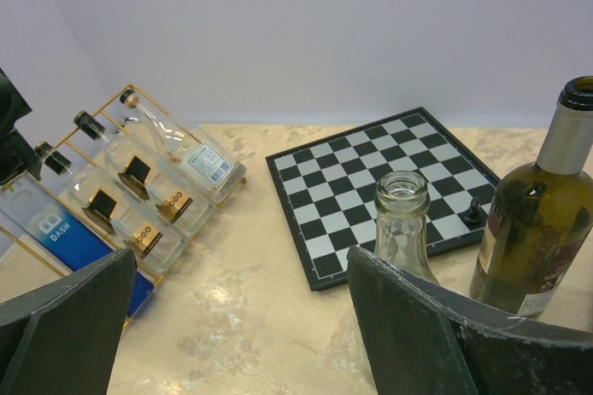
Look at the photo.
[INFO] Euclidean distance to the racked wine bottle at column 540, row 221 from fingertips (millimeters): 295
